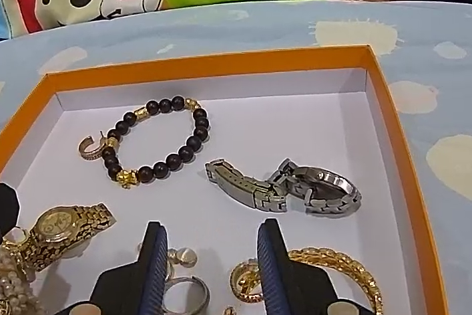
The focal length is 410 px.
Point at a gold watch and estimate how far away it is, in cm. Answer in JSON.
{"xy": [63, 227], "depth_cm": 17.7}
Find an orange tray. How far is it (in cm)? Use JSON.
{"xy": [403, 166], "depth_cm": 15.6}
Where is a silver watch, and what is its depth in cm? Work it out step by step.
Location: (286, 190)
Opposite edges: (281, 212), (285, 159)
Apparent span = sqrt((285 - 281)^2 + (212 - 159)^2) = 53 px
Actual span: about 2.3 cm
Distance from the camera = focal length * actual span / apparent span = 410 * 2.3 / 53 = 17.8 cm
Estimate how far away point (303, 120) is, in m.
0.222
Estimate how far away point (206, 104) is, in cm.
24.7
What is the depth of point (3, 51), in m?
0.388
